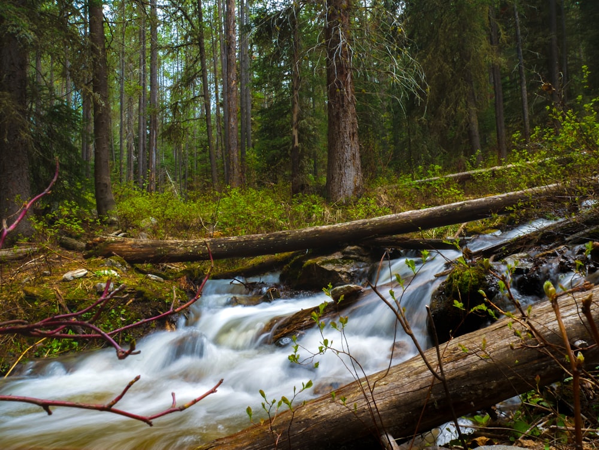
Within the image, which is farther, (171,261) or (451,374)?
(171,261)

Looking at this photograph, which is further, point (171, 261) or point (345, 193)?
point (345, 193)

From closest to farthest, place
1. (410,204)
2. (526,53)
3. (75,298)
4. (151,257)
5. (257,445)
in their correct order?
(257,445)
(75,298)
(151,257)
(410,204)
(526,53)

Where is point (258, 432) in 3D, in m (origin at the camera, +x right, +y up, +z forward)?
(-0.25, -1.26, 2.47)

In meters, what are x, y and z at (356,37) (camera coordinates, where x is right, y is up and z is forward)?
(1.29, 4.23, 9.20)

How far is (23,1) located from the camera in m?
7.70

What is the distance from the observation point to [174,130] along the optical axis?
49.4ft

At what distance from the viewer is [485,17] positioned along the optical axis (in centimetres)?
1459

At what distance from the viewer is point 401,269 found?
22.0 ft

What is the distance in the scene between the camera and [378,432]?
90.4 inches

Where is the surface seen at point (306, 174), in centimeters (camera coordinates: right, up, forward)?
(25, 188, 1503)

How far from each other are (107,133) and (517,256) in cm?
899

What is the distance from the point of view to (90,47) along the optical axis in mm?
9258

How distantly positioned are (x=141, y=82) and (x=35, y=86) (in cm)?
2071

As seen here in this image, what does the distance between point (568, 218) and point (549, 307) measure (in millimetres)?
2598

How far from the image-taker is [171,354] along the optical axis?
18.2 feet

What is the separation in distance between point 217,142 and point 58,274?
18.0m

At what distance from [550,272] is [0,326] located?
15.4 feet

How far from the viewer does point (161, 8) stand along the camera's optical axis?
11320mm

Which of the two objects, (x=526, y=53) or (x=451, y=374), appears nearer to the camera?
(x=451, y=374)

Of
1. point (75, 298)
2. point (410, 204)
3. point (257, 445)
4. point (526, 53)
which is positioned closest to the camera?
point (257, 445)

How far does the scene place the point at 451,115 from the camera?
15336 mm

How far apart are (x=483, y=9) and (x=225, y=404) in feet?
51.1
